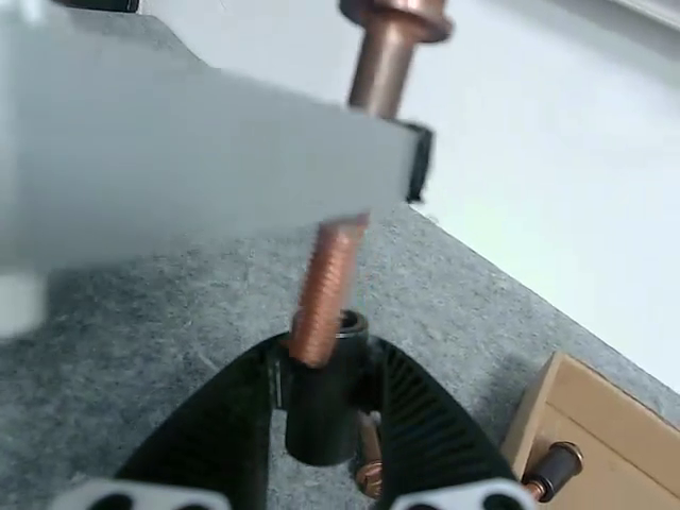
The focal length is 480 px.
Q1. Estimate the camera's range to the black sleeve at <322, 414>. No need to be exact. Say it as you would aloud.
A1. one hundred eleven millimetres

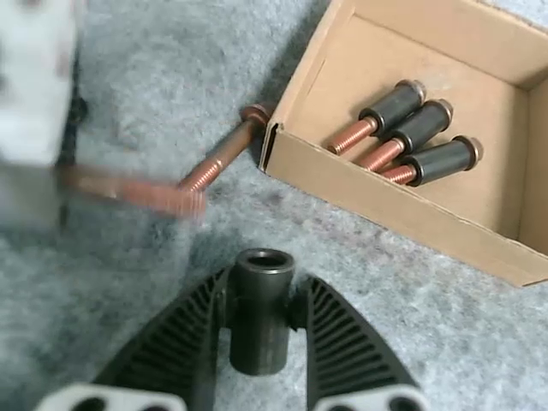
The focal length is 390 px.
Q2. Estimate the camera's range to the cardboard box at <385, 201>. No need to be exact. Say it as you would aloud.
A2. one hundred eighty-four millimetres

